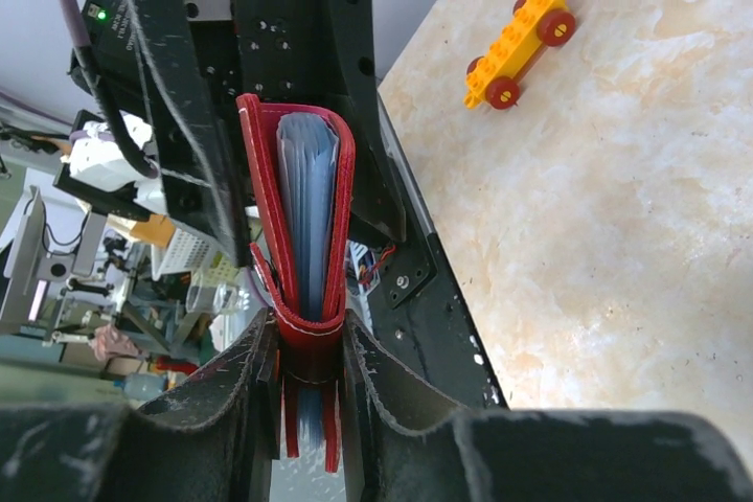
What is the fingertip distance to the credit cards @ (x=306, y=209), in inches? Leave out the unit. 1.7
